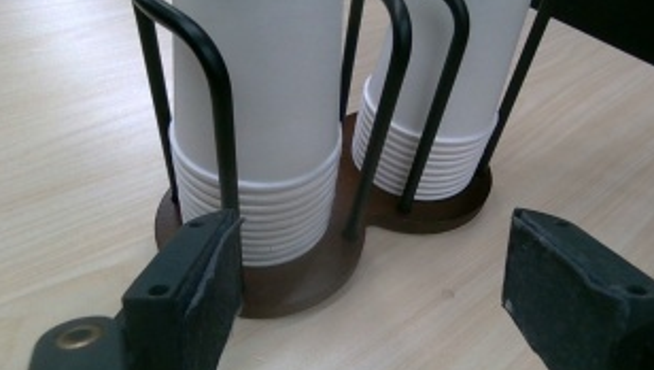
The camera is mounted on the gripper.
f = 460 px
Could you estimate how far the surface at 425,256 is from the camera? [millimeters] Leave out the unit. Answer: 248
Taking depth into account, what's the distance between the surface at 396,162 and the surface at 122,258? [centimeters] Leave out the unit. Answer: 15
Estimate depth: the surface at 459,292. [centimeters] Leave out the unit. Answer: 23
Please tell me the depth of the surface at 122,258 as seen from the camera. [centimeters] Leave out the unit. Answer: 22
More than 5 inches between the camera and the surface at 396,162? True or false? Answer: True
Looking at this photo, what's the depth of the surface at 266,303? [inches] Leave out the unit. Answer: 8
